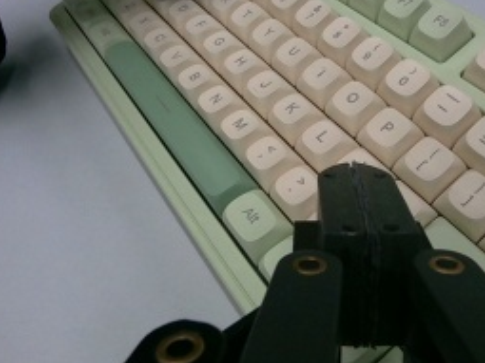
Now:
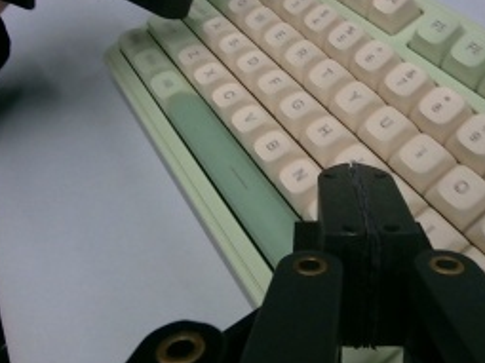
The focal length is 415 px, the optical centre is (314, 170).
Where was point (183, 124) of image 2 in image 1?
[118, 65]
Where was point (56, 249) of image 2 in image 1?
[4, 188]
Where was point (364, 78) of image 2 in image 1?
[280, 17]
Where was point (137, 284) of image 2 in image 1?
[78, 211]
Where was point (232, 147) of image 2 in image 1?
[161, 81]
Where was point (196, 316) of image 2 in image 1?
[130, 233]
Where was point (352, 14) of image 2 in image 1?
out of view
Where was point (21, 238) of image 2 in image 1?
out of view
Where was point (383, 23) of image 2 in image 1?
out of view
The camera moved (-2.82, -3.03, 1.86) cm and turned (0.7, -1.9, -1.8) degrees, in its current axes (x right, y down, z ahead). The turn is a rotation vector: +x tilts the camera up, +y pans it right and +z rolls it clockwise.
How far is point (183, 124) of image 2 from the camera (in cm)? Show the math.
In image 1: (118, 65)
Lens distortion: small
Corrected for the turn = (118, 65) rotated by (-0.7, 1.9, 1.8) degrees = (138, 66)
Parallax in y = 66 - 124 = -58 px
Pixels from centre = 66 - 170 = -104 px
Depth = (focal length * move down - pixels from centre * move ahead) / parallax = (415 * (-3.03) - (-104) * 1.86) / (-58) = (-1257.45 - (-193.44)) / (-58) = -1064.01 / (-58) = 18.3 cm
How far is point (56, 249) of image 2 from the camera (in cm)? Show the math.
In image 1: (4, 188)
Lens distortion: small
Corrected for the turn = (4, 188) rotated by (-0.7, 1.9, 1.8) degrees = (24, 183)
Parallax in y = 183 - 249 = -66 px
Pixels from centre = 183 - 170 = 13 px
Depth = (focal length * move down - pixels from centre * move ahead) / parallax = (415 * (-3.03) - 13 * 1.86) / (-66) = (-1257.45 - 24.18) / (-66) = -1281.63 / (-66) = 19.4 cm
